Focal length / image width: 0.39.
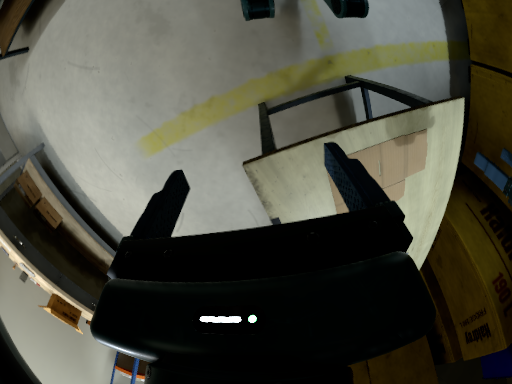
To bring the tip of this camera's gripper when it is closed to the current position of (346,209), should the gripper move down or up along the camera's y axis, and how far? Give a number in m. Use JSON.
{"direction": "down", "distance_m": 0.066}

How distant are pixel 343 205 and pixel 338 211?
22 mm

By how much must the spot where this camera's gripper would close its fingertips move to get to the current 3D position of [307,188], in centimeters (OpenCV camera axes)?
(12.2, 1.2, 30.0)

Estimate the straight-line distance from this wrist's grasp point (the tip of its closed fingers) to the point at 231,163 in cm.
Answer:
113.9

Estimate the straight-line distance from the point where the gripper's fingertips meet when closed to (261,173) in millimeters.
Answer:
277

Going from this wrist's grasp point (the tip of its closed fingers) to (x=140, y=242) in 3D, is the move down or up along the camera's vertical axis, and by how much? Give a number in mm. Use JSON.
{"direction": "down", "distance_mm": 41}

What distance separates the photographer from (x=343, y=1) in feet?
1.15

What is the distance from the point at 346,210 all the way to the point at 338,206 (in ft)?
0.10

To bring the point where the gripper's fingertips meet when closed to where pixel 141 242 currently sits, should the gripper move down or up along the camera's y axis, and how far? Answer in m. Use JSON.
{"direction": "down", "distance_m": 0.041}

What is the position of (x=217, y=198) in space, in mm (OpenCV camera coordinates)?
(-281, 47, 1439)

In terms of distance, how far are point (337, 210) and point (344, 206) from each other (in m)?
0.02

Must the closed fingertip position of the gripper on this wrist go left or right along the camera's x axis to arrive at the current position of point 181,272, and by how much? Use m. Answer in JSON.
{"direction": "left", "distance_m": 0.021}

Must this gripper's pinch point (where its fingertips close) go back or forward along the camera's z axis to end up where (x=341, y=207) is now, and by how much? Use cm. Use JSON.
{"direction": "forward", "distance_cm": 33.3}

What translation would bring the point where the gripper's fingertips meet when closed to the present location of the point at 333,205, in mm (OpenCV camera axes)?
(201, 54, 333)

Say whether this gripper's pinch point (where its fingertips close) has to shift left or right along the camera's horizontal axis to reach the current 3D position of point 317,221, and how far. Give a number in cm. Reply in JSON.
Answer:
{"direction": "right", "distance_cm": 2.3}

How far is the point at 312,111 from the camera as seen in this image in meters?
1.06

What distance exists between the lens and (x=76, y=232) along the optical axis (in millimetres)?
1392

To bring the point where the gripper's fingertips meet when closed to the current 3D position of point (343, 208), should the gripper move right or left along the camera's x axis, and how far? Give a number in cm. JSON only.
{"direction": "right", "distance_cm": 23.2}

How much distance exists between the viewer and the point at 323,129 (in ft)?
3.69

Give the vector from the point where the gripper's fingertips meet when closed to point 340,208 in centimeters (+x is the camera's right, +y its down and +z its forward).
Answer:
(22.3, 6.3, 33.5)
